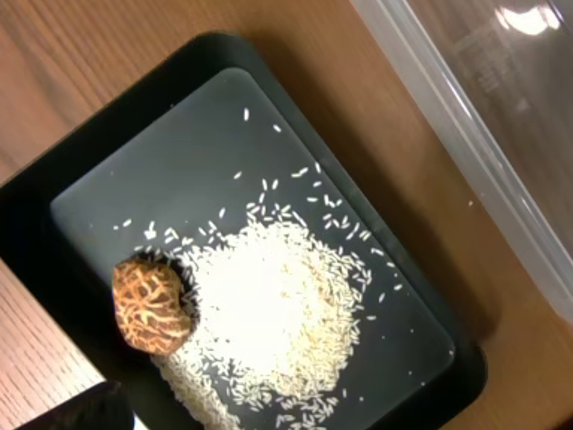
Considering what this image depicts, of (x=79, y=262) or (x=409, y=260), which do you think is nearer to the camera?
(x=409, y=260)

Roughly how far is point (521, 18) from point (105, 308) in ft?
1.105

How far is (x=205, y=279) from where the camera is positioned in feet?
1.084

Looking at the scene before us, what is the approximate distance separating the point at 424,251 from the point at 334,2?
17.5cm

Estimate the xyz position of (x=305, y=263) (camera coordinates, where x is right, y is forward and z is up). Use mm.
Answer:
(13, 324, -33)

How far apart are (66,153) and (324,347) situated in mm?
202

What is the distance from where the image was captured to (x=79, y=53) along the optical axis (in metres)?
0.336

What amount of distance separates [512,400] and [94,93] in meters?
0.350

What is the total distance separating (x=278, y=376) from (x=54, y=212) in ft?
0.595

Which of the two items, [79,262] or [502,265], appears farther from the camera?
[79,262]

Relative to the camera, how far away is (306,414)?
0.327 m

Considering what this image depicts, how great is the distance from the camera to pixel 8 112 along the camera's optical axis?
1.118ft

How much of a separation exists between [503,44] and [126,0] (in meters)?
0.247

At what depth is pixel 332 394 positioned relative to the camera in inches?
12.83

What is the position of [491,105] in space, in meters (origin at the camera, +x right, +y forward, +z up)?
(0.138, 0.311, 0.074)

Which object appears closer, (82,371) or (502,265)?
(502,265)

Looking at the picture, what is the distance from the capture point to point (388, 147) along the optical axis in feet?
1.049

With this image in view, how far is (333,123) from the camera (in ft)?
1.058

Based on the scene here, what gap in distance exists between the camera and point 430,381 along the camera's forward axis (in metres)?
0.321

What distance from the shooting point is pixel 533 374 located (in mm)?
315

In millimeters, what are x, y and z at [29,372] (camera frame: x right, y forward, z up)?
(-168, 344, -105)
